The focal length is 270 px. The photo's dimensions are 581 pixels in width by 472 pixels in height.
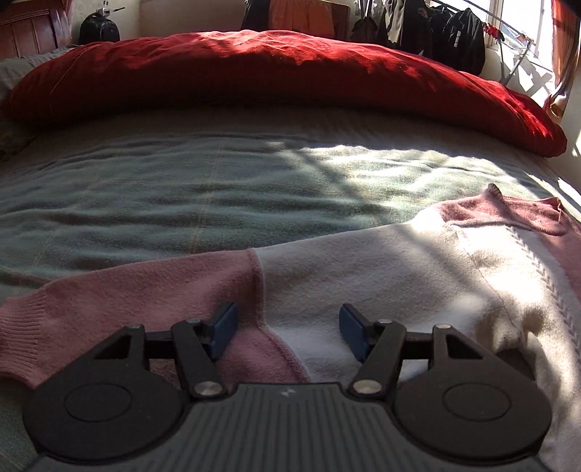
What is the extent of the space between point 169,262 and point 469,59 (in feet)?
6.280

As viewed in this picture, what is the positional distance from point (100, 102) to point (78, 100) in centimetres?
7.0

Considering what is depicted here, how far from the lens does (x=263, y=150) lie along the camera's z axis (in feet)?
1.092

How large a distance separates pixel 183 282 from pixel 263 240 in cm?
7.3

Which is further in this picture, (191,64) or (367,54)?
(367,54)

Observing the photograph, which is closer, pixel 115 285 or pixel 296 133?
pixel 115 285

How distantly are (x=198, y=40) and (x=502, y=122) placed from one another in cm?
83.7

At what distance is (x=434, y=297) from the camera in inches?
6.85

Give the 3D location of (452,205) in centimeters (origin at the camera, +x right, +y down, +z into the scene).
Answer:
(17.9, -4.3, 25.3)

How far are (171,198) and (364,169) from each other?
0.228 meters

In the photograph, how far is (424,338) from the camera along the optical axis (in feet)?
0.290

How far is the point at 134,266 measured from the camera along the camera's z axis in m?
0.173

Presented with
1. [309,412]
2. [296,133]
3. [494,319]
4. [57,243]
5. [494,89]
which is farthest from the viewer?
[494,89]

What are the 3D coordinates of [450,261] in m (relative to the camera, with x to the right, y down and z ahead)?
(0.135, 0.014, 0.196)

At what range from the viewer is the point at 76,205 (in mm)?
231

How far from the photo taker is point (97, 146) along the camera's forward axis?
1.121ft

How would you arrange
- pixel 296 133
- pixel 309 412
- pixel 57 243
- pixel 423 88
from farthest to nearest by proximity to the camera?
pixel 423 88, pixel 296 133, pixel 57 243, pixel 309 412

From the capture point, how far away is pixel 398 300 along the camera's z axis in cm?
17.2

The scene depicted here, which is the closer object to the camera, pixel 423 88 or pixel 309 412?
pixel 309 412

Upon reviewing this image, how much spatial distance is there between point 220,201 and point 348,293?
0.147 metres

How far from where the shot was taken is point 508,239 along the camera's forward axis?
0.737ft

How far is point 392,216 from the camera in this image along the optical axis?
9.95 inches

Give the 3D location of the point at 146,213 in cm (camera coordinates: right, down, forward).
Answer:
(-13.3, -3.0, 22.9)
